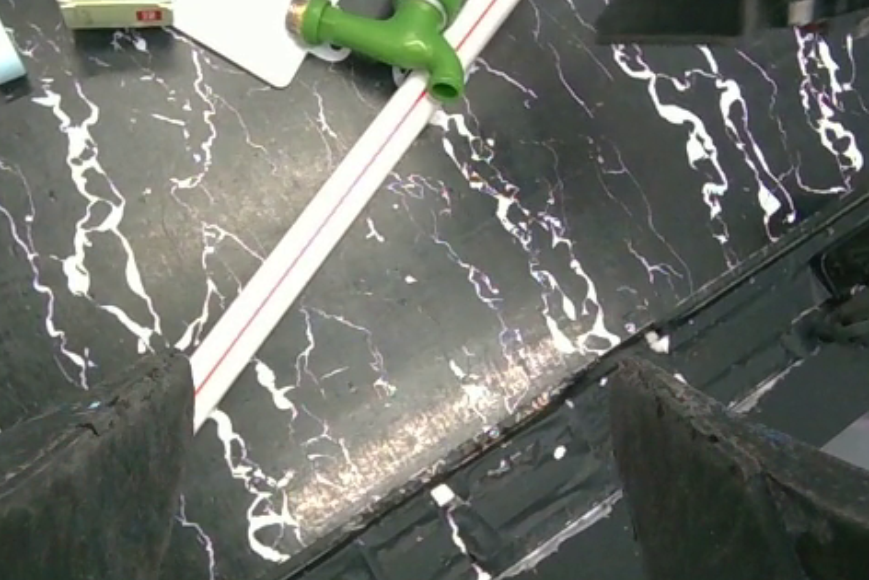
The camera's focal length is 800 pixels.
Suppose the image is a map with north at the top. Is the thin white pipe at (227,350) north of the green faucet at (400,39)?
no
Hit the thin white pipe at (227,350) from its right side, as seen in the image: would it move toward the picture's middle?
no
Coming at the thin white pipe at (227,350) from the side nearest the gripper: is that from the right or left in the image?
right
